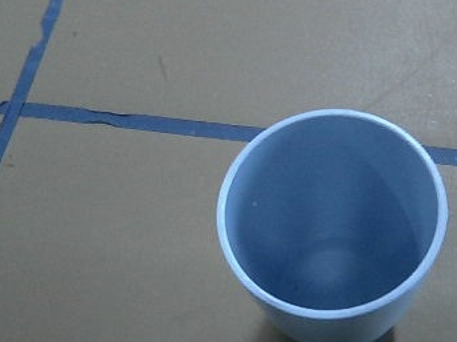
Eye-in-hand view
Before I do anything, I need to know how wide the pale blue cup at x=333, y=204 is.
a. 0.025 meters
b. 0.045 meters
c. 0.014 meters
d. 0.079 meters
d
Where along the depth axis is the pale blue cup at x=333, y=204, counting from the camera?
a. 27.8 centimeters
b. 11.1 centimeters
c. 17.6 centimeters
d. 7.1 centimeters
a
